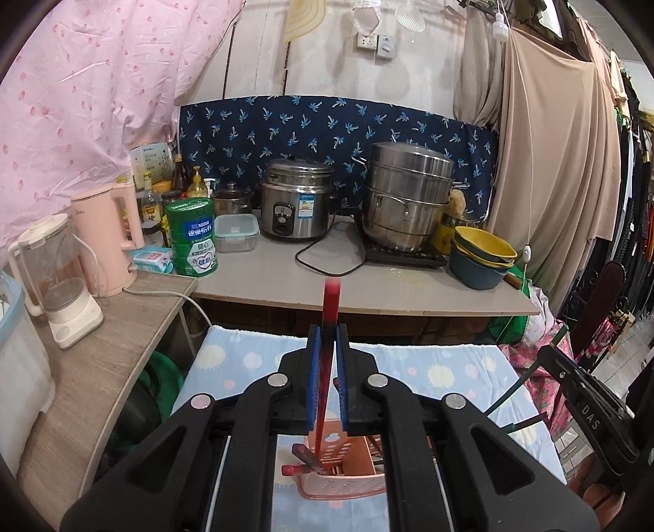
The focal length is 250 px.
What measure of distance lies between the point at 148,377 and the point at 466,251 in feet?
3.223

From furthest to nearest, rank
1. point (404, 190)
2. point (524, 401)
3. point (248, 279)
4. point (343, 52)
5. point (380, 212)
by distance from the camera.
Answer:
point (343, 52) → point (380, 212) → point (404, 190) → point (248, 279) → point (524, 401)

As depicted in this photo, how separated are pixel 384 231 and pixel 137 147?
3.158 feet

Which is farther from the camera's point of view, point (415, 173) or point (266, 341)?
point (415, 173)

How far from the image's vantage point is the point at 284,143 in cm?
93.9

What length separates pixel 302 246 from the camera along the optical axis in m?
0.826

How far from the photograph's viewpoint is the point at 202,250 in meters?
0.574

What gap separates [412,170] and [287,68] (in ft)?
2.516

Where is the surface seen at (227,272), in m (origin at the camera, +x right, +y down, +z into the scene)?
(-0.270, 0.019, 0.636)

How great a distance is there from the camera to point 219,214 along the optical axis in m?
0.897

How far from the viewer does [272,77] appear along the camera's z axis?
872 millimetres

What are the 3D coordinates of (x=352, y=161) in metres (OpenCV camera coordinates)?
(0.101, -0.431, 0.978)

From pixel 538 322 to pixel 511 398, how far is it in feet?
1.921

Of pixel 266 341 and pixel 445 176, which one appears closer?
pixel 266 341

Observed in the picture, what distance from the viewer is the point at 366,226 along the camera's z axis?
0.812 metres

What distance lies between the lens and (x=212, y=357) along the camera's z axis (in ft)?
1.336

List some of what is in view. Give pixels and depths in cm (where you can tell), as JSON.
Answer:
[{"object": "pink slotted utensil basket", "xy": [348, 487]}, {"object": "red chopstick", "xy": [329, 311]}, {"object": "pale blue tablecloth", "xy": [429, 368], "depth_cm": 45.0}]

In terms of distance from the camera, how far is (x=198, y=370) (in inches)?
14.74
